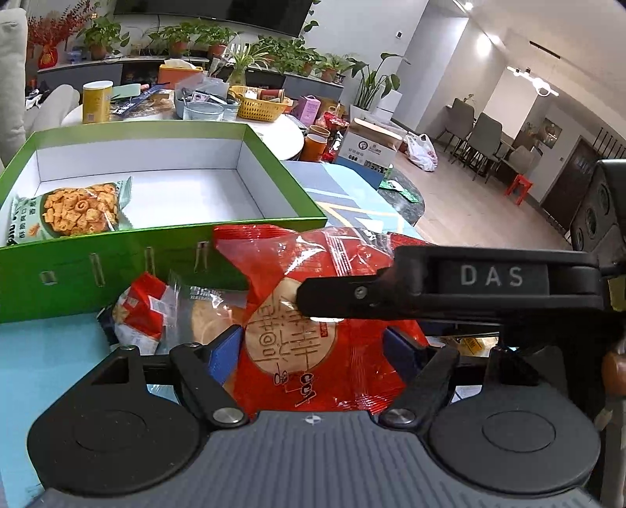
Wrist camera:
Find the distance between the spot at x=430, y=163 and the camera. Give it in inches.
Estimated at 104.0 inches.

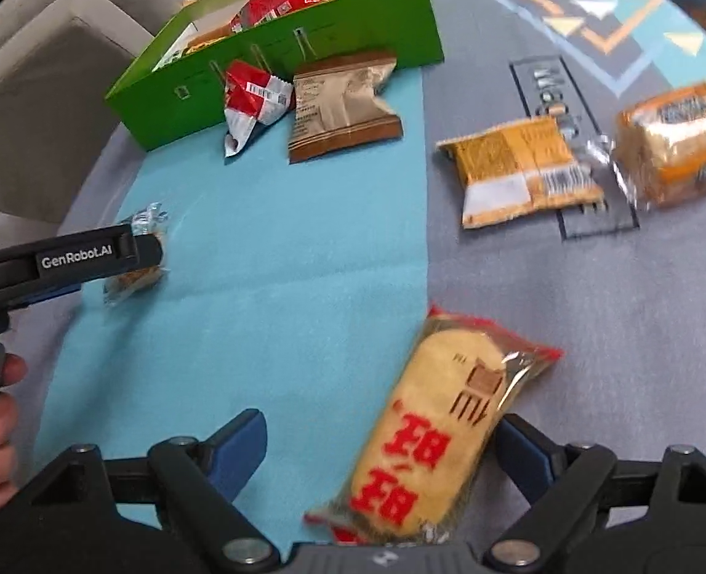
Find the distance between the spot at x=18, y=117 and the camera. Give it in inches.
Estimated at 20.3 inches.

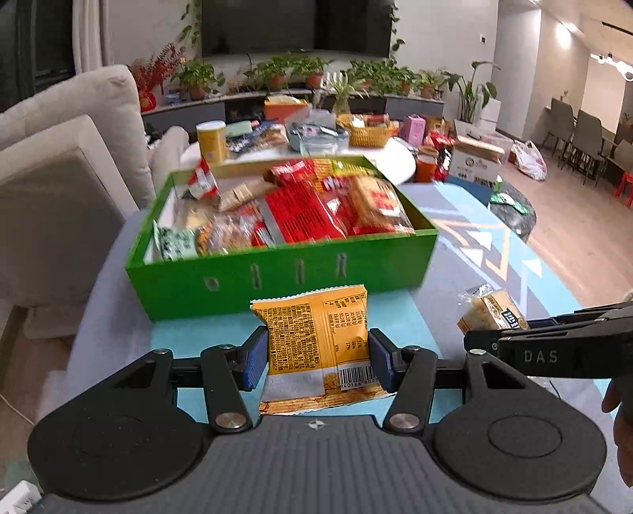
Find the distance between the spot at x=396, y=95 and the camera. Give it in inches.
Estimated at 88.1 inches.

